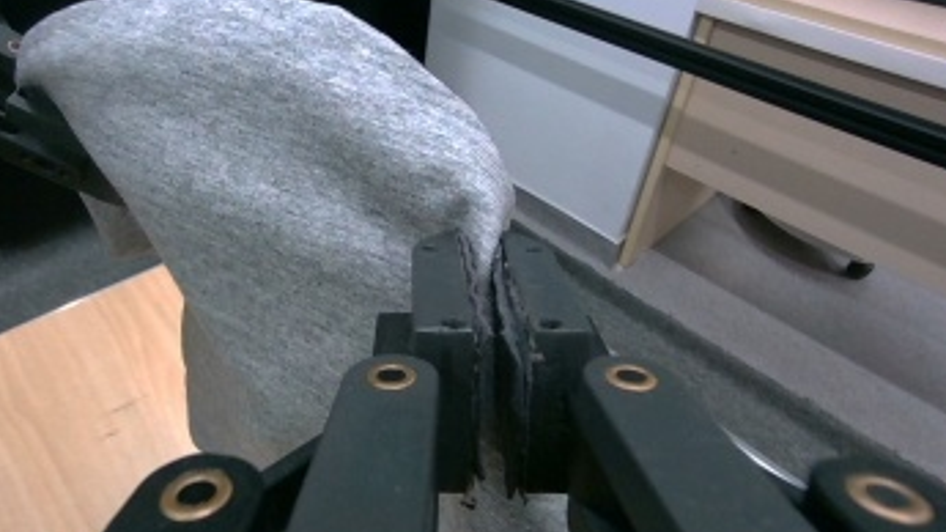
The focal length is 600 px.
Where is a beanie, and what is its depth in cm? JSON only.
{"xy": [270, 174], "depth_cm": 12.1}
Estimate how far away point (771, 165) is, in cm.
121.5
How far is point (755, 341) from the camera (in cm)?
139.2
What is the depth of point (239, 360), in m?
0.14
